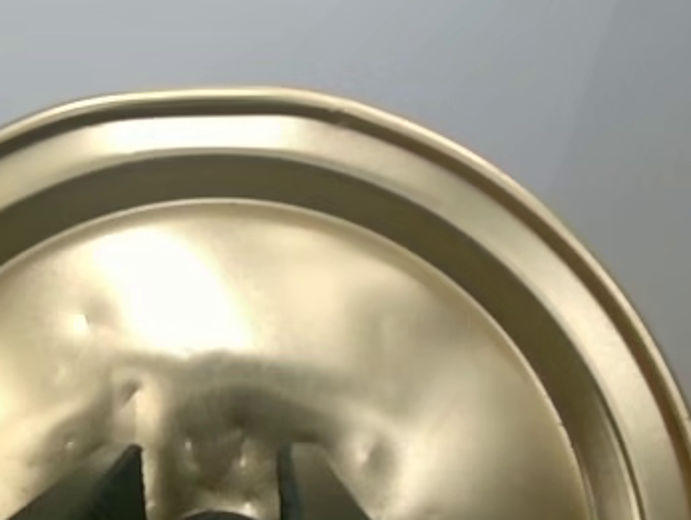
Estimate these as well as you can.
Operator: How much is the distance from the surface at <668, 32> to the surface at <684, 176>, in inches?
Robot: ~4.5 inches
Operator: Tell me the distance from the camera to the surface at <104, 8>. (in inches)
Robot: ~17.6 inches
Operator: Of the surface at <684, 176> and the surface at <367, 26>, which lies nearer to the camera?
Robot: the surface at <367, 26>
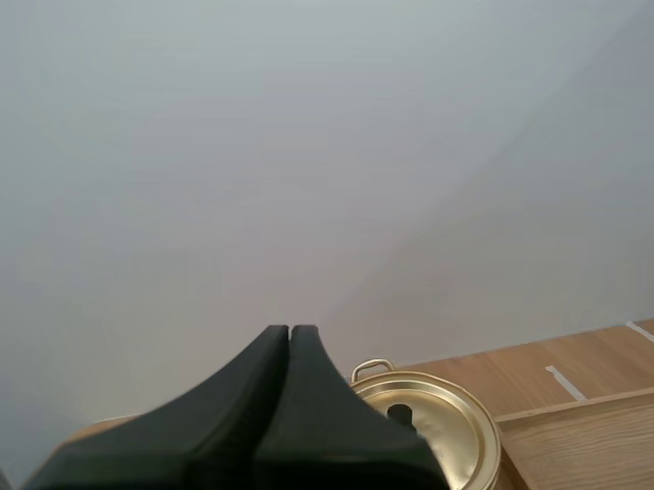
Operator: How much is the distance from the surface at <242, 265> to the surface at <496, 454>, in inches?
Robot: ~13.4 inches
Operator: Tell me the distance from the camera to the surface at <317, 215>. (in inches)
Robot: ~19.5 inches
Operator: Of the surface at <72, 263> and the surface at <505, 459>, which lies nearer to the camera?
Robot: the surface at <505, 459>
